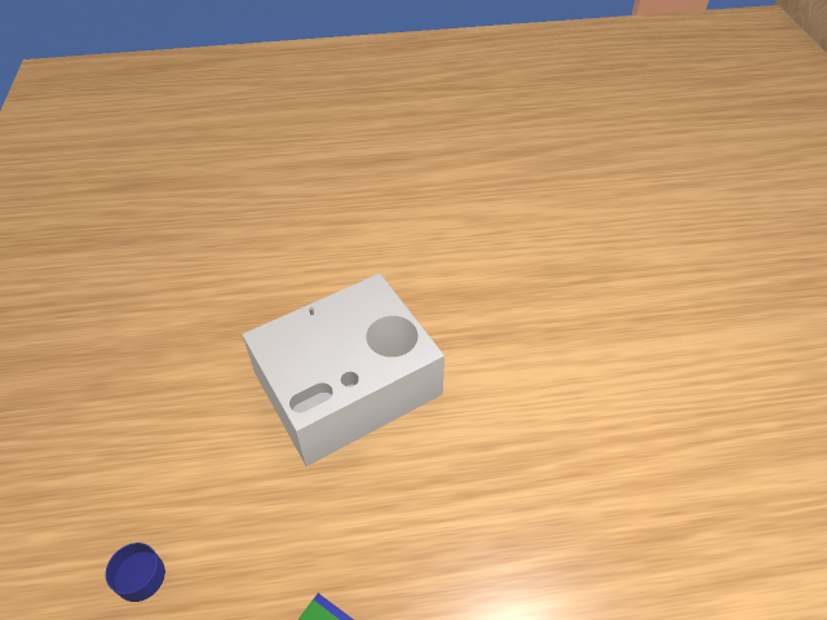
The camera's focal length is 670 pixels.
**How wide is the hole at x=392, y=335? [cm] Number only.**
5.3

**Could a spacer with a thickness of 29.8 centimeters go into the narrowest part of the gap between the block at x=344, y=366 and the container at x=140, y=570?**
nope

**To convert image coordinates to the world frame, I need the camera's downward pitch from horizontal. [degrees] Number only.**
51

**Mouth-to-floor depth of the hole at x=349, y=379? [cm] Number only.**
2.3

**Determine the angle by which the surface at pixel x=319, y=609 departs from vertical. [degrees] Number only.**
90

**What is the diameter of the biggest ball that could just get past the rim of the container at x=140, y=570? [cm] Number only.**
4.1

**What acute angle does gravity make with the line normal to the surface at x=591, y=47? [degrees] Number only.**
0

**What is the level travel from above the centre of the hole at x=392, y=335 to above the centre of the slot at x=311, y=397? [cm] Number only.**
10.5

